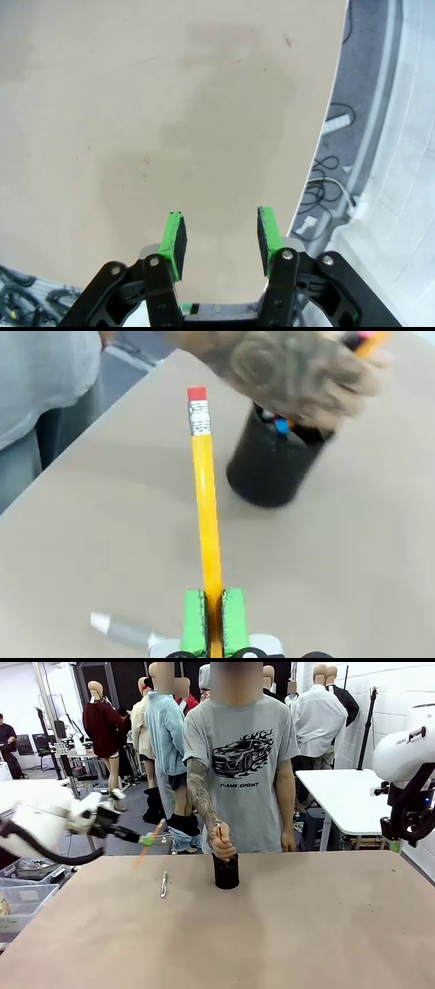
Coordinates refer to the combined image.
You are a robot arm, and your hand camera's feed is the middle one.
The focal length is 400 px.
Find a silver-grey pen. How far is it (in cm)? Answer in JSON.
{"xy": [122, 630], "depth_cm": 29.9}
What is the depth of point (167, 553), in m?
0.352
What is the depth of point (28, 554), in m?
0.326
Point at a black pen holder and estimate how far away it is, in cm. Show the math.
Position in the image: (270, 463)
Edge pixels: (236, 445), (306, 475)
Span in the image = √((306 − 236)² + (475 − 445)²) = 76 px
Actual span ≈ 7.2 cm
Distance = focal length × actual span ÷ span in the image = 400 × 7.2 ÷ 76 = 37.9 cm
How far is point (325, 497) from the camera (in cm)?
42.4
